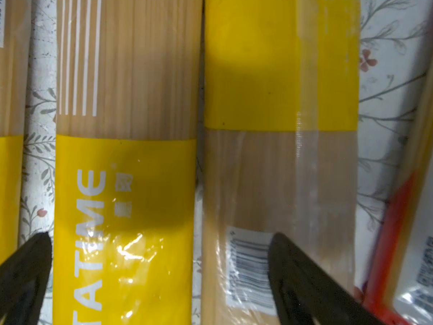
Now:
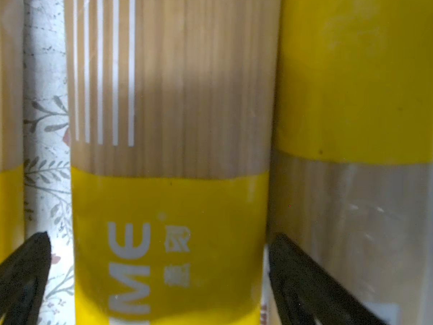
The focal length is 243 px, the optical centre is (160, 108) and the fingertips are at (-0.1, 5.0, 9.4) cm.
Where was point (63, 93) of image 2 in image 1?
[54, 85]
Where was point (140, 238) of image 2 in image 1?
[98, 181]
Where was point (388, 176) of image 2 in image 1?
[266, 139]
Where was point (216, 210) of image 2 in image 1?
[151, 161]
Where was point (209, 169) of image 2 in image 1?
[148, 133]
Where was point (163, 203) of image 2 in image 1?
[115, 156]
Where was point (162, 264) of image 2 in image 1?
[113, 200]
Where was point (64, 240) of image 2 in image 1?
[50, 198]
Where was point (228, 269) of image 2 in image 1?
[159, 205]
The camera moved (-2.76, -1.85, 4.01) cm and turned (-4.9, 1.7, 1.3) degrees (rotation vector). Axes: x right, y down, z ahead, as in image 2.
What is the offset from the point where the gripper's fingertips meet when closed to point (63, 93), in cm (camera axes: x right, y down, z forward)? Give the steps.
Same point in image 1: (54, 85)
Lens distortion: small
With the camera's turn undone = (54, 85) rotated by (4.9, -1.7, -1.3) degrees = (43, 66)
Shift in y = 66 − 93 = -27 px
Pixels from centre = 66 − 108 = -42 px
Depth = (focal length × move down − pixels from centre × move ahead) / shift = (243 × (-1.85) − (-42) × 4.01) / (-27) = (-449.55 − (-168.42)) / (-27) = -281.13 / (-27) = 10.4 cm
Right of the camera = (x − centre x) × depth / focal length = (63 − 160) × 10.4 / 243 = -4.2 cm
Down from the camera = (y − centre y) × depth / focal length = (93 − 108) × 10.4 / 243 = -0.6 cm
From the fingertips = (right, down, depth) − fingertips = (-4.2, -0.6, 10.4) − (-0.1, 5.0, 9.4) = (-4.1, -5.6, 1.0) cm
Would closing now pinch that exact spot? no
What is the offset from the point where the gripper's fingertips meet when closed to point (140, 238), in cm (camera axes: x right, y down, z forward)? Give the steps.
Same point in image 1: (98, 181)
Lens distortion: small
With the camera's turn undone = (98, 181) rotated by (4.9, -1.7, -1.3) degrees = (93, 161)
Shift in y = 161 − 238 = -77 px
Pixels from centre = 161 − 108 = 53 px
Depth = (focal length × move down − pixels from centre × move ahead) / shift = (243 × (-1.85) − 53 × 4.01) / (-77) = (-449.55 − 212.53) / (-77) = -662.08 / (-77) = 8.6 cm
Right of the camera ≈ -0.7 cm
Down from the camera ≈ 4.3 cm
From the fingertips = (right, down, depth) − fingertips = (-0.7, 4.3, 8.6) − (-0.1, 5.0, 9.4) = (-0.6, -0.7, -0.8) cm
Would closing now pinch that exact spot? maybe
